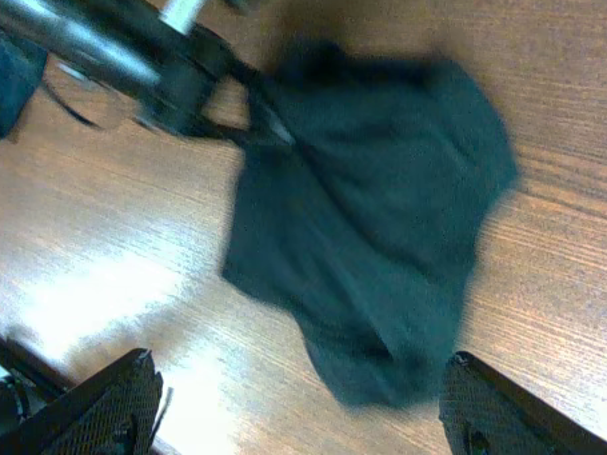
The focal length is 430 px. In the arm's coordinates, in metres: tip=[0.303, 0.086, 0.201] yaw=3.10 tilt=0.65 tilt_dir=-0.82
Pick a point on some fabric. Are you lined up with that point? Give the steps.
Fabric: at (363, 203)
Going straight down, the gripper lands at: (453, 271)
Gap right in the picture ≈ -0.061 m
Gap up in the picture ≈ 0.045 m
Picture right, in the arm's axes = (cos(yaw), sin(yaw)) = (cos(3.10), sin(3.10)) = (-0.999, 0.042)
Picture up, in the arm's axes = (-sin(yaw), cos(yaw)) = (-0.042, -0.999)
Move = gap right × picture right + gap up × picture up = -0.061 × (-0.999, 0.042) + 0.045 × (-0.042, -0.999) = (0.059, -0.048) m
Target = tip + move = (0.303, 0.086) + (0.059, -0.048) = (0.362, 0.038) m
Length of the move = √(0.059² + (-0.048)²) = 0.076 m
Lined up (within 0.02 m)? 0.076 ≥ 0.02, so no
